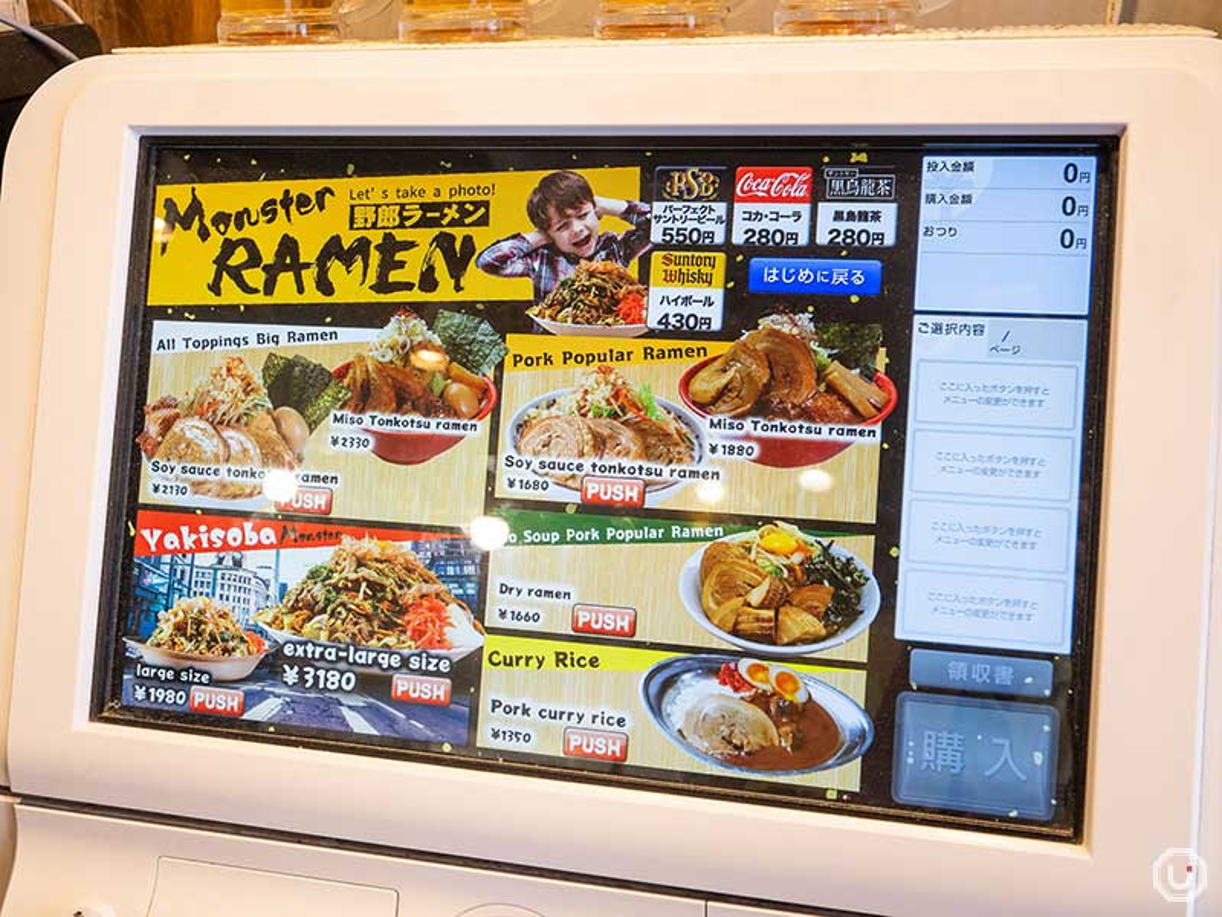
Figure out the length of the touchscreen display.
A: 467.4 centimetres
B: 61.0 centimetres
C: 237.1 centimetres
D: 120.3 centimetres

B

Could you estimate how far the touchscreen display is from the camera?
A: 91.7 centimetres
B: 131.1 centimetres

A

